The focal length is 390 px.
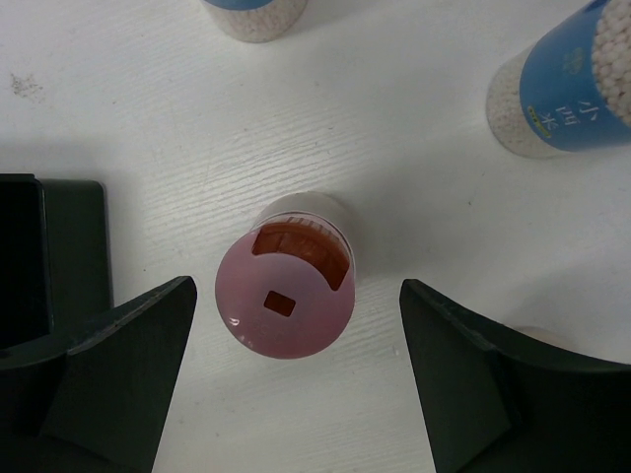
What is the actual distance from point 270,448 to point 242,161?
0.604 feet

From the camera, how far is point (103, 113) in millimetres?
225

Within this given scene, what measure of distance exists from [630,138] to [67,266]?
253 millimetres

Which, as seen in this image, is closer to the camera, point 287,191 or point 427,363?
point 427,363

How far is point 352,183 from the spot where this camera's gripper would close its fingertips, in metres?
0.094

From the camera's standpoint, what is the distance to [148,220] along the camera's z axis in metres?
0.233

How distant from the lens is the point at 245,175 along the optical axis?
226 mm

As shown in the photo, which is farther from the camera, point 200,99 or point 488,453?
point 200,99

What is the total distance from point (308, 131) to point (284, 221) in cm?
10.9

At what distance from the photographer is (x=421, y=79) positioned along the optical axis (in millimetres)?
213

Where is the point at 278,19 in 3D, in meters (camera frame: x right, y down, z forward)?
(-0.017, -0.114, 0.195)

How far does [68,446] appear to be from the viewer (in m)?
0.075

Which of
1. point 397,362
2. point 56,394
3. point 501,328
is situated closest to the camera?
point 56,394

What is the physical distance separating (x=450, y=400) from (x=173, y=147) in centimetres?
19.9

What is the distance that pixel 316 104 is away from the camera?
218 millimetres

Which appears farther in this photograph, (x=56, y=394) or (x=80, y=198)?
(x=80, y=198)

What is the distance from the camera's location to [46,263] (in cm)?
18.5

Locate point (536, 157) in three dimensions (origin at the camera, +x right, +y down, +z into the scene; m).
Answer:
(0.125, -0.048, 0.212)

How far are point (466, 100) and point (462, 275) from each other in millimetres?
100

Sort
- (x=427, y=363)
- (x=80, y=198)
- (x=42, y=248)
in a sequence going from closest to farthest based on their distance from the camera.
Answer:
(x=427, y=363)
(x=42, y=248)
(x=80, y=198)

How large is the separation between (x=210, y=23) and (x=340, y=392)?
23.2cm

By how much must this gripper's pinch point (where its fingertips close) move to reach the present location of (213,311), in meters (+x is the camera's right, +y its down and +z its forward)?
(-0.055, 0.026, 0.089)

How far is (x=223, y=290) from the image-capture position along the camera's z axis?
126 mm

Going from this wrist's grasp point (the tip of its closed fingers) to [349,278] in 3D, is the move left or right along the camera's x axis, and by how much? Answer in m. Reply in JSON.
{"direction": "right", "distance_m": 0.018}

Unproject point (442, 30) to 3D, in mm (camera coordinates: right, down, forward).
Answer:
(72, -117, 209)

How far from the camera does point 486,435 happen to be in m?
0.076

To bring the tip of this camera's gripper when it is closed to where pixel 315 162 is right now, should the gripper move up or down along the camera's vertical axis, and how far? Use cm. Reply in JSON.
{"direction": "up", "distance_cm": 6.3}
